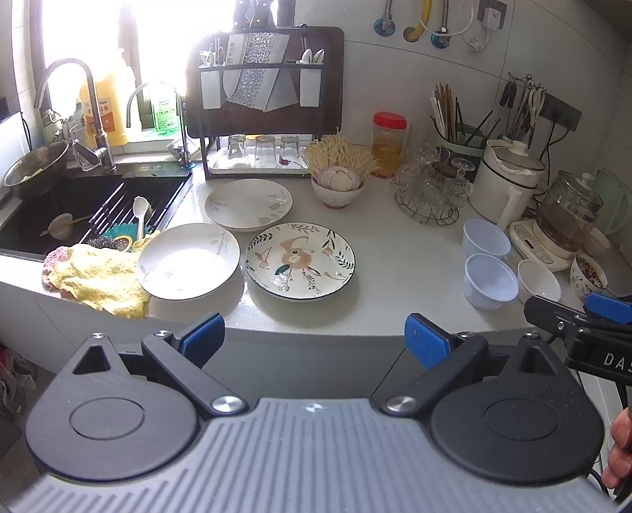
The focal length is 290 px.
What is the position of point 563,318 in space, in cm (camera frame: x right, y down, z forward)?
(15.4, 4.4, 13.0)

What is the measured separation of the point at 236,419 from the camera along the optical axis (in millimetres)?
52

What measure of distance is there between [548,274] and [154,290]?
75.2 cm

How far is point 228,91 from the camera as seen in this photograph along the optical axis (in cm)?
57.5

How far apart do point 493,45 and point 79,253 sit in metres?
1.157

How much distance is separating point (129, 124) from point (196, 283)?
1.582 feet

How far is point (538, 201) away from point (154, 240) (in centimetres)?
112.2

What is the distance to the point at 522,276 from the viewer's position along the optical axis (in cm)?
50.4

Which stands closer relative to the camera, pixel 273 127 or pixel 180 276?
pixel 180 276

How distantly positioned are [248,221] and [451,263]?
0.420 meters

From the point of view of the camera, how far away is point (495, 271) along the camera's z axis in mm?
502

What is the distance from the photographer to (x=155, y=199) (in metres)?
0.757

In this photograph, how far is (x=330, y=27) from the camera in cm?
58.6

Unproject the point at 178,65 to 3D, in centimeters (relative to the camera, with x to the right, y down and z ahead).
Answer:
(-43.9, -58.6, 74.5)

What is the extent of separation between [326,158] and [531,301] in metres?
0.529

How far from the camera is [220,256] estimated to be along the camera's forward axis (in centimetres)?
50.3

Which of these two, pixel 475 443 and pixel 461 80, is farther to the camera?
pixel 461 80

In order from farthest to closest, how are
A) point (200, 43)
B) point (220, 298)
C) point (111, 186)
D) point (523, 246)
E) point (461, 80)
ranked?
1. point (111, 186)
2. point (461, 80)
3. point (523, 246)
4. point (200, 43)
5. point (220, 298)

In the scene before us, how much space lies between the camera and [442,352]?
10.0 cm

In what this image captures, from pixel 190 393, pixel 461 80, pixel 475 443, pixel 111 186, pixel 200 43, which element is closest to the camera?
pixel 475 443

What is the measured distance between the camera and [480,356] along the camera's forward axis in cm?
8.1

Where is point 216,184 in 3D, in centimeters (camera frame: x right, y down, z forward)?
(-24.6, -15.6, 69.6)

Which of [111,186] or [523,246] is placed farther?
[111,186]
